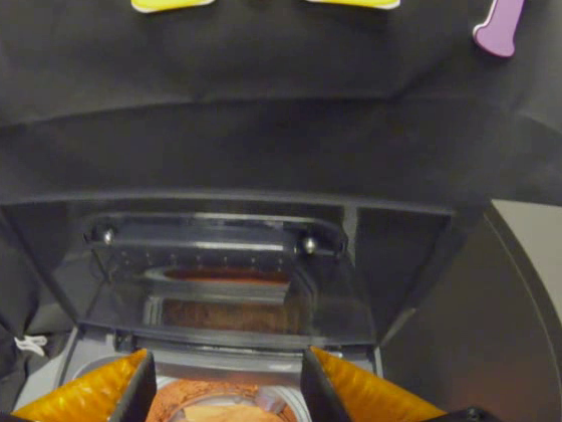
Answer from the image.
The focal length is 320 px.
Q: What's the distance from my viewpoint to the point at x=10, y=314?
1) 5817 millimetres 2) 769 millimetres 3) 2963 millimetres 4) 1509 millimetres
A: 2)
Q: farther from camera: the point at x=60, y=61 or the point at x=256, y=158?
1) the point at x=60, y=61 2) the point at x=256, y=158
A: 2)
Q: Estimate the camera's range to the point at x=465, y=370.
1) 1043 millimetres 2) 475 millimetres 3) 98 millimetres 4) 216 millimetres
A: 4)
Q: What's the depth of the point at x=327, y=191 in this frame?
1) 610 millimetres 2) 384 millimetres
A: 1)
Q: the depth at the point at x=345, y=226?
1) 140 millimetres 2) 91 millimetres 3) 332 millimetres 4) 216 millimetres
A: 4)
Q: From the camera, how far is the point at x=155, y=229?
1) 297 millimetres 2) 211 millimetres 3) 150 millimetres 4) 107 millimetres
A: 2)
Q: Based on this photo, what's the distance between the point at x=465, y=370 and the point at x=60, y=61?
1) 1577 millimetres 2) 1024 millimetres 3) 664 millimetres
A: 3)
